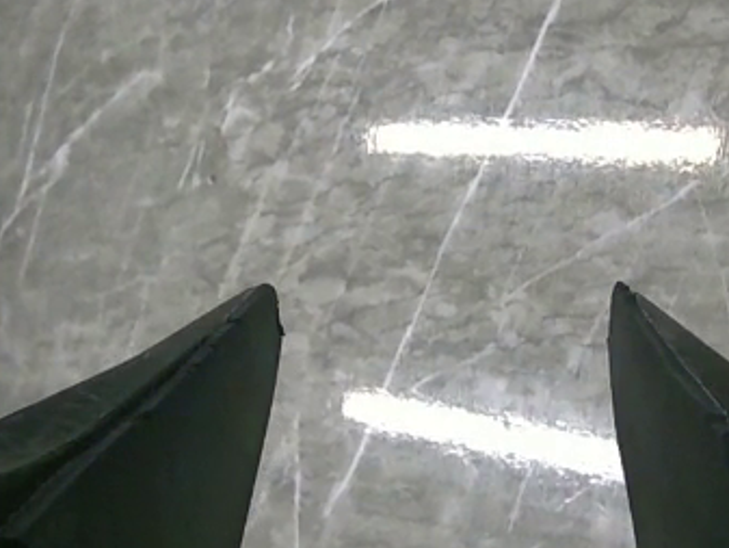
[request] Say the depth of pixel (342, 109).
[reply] 15.6 in.
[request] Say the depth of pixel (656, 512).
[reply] 4.3 in.
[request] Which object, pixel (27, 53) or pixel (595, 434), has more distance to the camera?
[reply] Pixel (27, 53).
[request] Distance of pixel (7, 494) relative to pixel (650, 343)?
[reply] 3.0 in.
